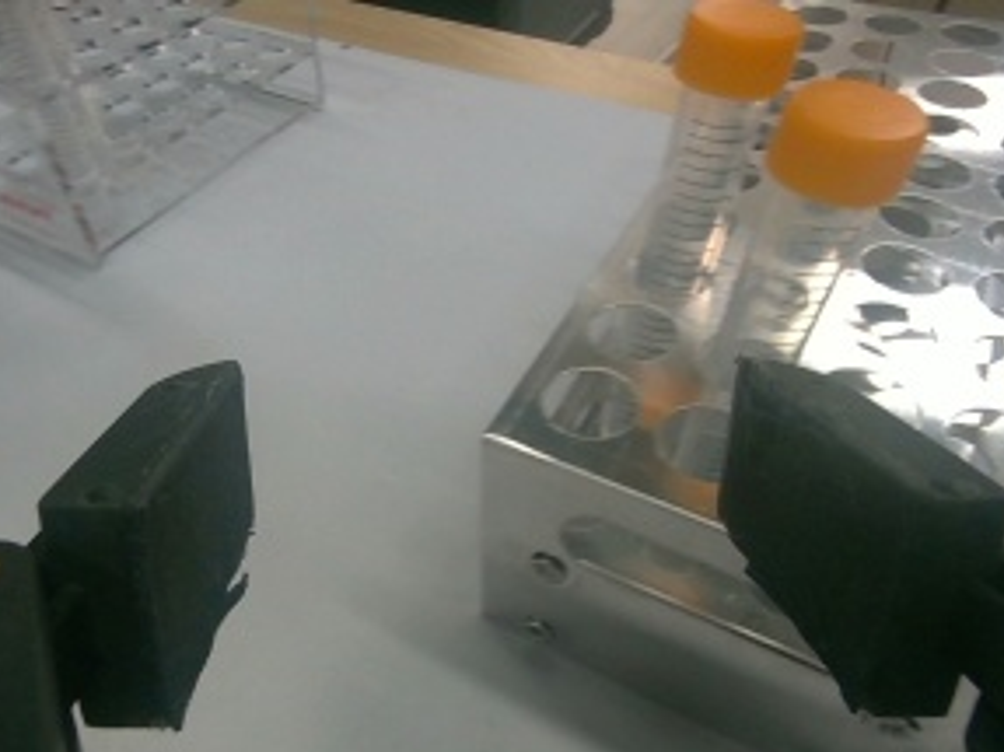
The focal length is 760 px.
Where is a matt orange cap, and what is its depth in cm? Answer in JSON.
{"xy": [851, 127], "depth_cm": 11.0}
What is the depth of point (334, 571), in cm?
21.1
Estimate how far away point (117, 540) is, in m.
0.069
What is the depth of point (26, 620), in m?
0.062
